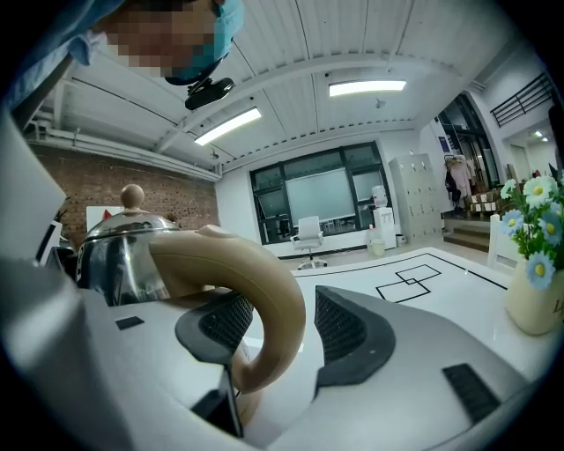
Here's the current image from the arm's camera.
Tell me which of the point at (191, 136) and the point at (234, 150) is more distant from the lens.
the point at (234, 150)
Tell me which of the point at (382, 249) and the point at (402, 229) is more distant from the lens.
the point at (402, 229)
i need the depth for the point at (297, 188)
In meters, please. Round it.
3.4 meters
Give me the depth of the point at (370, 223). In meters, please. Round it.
2.9 meters
